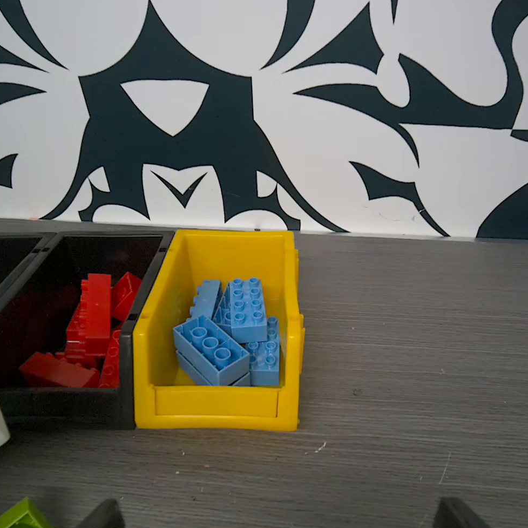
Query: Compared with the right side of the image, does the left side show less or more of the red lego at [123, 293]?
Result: more
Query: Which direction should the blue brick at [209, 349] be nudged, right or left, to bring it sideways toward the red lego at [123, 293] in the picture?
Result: left
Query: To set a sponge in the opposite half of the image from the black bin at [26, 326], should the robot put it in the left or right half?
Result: right
